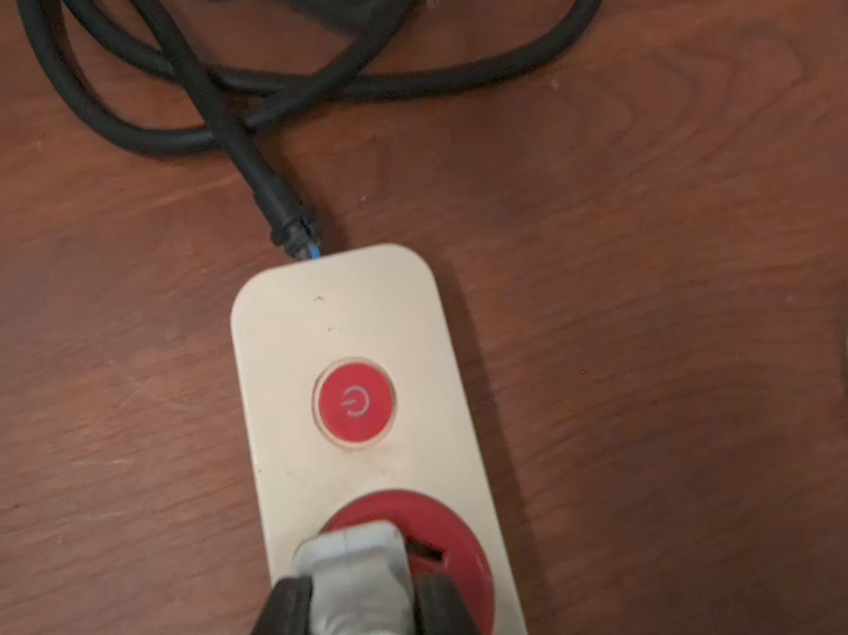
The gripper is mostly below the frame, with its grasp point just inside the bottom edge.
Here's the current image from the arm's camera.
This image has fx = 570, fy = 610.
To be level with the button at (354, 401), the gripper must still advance 3.1 cm.
